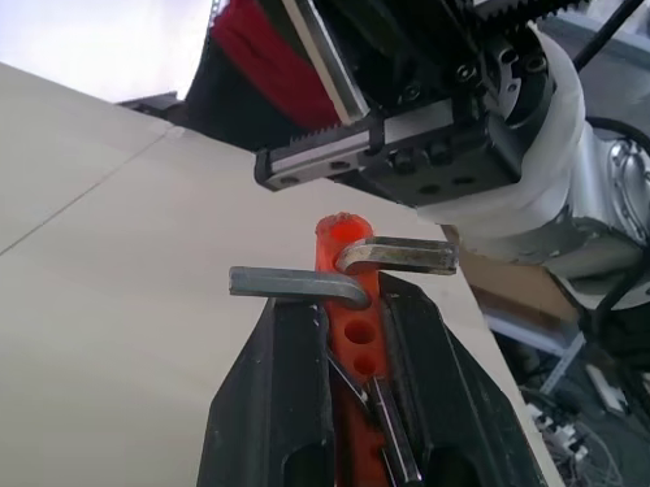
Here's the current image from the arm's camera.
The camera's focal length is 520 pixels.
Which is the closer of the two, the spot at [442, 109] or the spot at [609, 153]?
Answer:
spot at [442, 109]
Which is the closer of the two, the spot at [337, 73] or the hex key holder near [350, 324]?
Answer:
hex key holder near [350, 324]
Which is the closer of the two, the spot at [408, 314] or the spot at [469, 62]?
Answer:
spot at [408, 314]
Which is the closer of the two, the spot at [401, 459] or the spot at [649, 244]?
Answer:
spot at [401, 459]
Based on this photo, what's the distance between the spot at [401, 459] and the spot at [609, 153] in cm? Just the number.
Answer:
18.4
